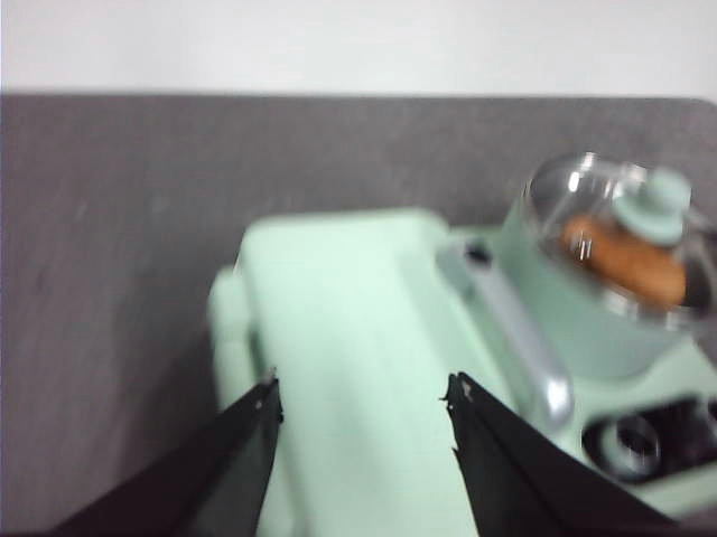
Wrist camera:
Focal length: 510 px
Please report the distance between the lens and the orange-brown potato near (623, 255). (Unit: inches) about 13.5 inches
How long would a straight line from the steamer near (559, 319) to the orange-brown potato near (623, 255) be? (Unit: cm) about 6.2 centimeters
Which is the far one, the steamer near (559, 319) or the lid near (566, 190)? the lid
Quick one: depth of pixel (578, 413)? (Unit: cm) about 35.3 centimeters
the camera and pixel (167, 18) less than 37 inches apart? yep
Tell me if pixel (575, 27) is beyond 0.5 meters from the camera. yep
